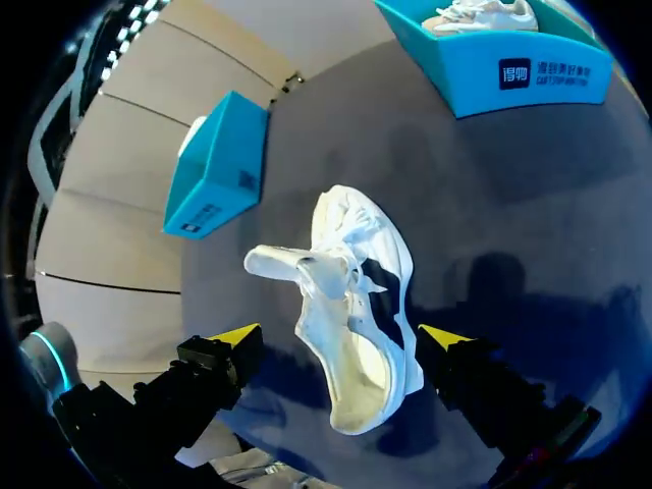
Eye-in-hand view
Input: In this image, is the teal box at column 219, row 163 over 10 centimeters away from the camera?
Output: Yes.
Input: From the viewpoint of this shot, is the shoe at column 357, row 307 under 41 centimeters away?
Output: Yes.
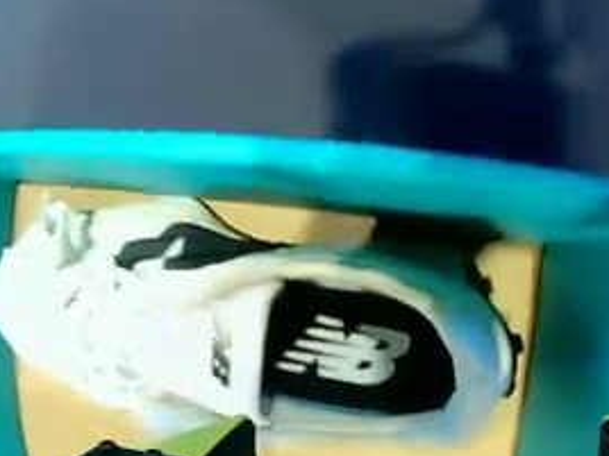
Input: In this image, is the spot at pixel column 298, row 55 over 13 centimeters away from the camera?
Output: Yes.
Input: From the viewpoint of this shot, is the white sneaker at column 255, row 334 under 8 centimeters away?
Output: No.
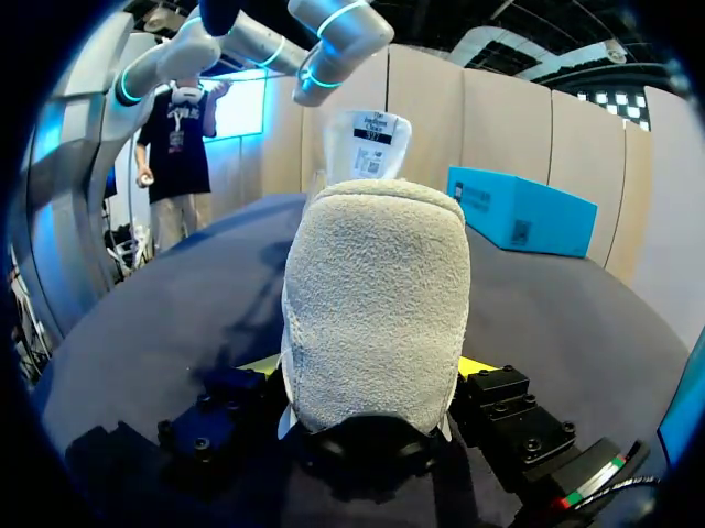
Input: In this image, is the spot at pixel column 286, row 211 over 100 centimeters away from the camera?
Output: No.
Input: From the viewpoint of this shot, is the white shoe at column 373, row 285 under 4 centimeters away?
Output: No.
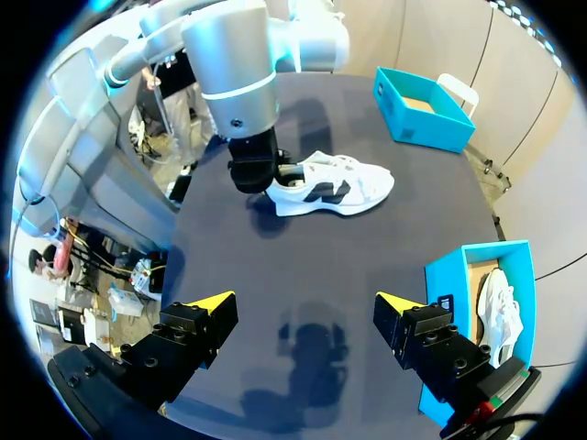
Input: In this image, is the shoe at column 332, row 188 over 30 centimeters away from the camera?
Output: Yes.
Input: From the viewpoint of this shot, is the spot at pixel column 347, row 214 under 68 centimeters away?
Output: Yes.
